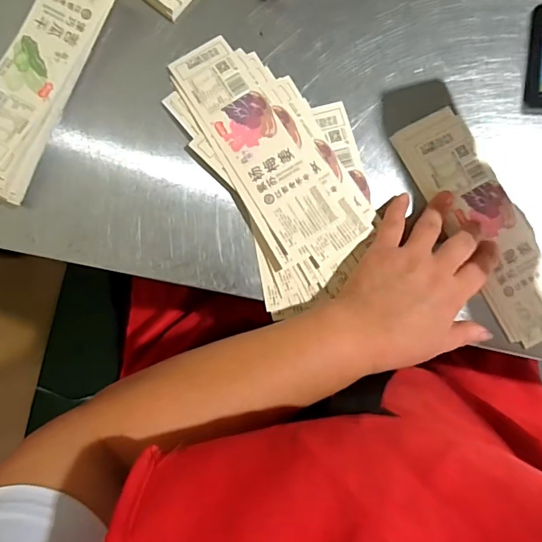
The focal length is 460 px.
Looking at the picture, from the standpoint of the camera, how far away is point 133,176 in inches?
13.66

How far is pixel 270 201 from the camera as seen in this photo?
1.158 ft

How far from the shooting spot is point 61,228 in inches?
13.41

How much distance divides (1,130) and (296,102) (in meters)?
0.217

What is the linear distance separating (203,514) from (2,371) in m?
0.689

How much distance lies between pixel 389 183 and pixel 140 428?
25.5 cm

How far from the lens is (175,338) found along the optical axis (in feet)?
1.418

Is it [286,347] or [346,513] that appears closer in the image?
[346,513]

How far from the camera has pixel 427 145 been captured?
1.219 feet

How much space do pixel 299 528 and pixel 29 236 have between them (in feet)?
0.913

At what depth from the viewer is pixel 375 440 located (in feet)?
0.704

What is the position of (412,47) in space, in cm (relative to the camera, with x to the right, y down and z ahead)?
(11.8, -18.9, 38.0)

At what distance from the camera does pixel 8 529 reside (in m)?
0.193

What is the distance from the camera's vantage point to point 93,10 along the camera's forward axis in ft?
1.044

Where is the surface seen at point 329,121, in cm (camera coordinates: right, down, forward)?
(4.6, -12.1, 36.5)

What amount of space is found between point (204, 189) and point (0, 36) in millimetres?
197

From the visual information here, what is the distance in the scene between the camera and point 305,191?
0.355 m

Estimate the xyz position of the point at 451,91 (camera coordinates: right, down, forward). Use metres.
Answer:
(0.147, -0.149, 0.378)

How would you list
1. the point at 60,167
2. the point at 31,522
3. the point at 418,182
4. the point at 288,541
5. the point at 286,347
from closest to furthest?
the point at 288,541 → the point at 31,522 → the point at 286,347 → the point at 60,167 → the point at 418,182

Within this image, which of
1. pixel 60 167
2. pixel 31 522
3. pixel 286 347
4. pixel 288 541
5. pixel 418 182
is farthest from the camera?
pixel 418 182

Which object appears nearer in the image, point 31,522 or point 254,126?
point 31,522

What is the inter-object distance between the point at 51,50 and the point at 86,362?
2.333ft

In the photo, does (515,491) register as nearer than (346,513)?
No
